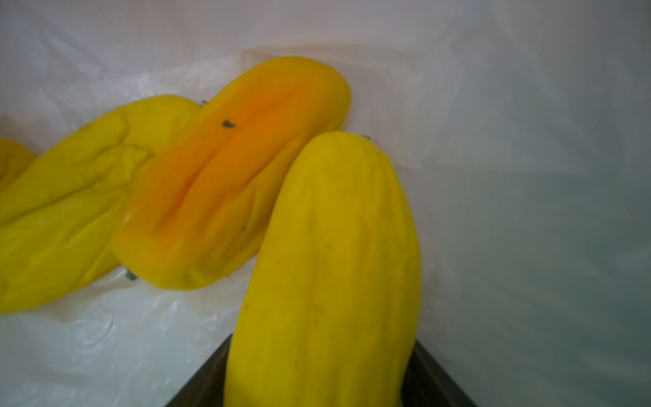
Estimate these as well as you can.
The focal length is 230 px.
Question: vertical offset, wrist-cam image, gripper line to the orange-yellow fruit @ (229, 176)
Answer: 2.3 in up

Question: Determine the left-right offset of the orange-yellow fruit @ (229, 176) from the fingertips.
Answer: 1.5 in left

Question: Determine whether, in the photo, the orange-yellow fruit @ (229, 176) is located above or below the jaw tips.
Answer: above

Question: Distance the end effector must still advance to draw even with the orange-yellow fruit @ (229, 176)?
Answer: 1.1 in

